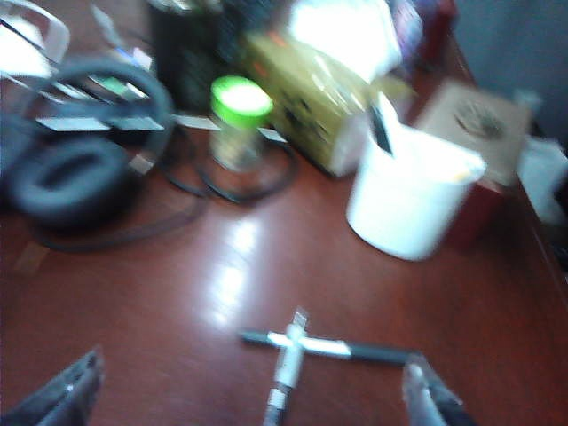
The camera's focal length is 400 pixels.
Question: Please estimate how far the headphones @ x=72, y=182 lies ahead of the gripper tips along its pointing axis.
Answer: 8.5 in

Question: Does the end effector need a leftward or rightward shift to align with the headphones?
Answer: Left

